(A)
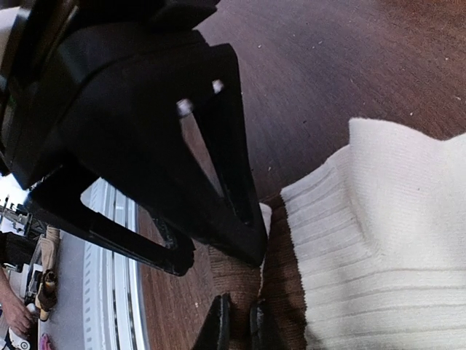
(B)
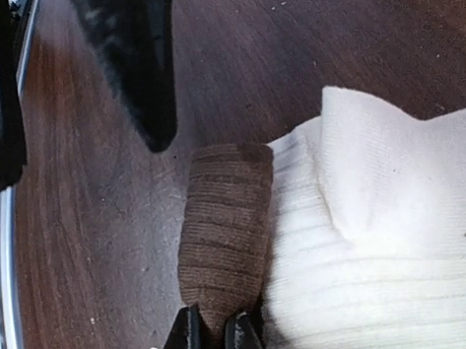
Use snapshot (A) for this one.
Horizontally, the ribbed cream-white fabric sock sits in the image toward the right.
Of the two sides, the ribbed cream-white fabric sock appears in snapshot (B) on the right.
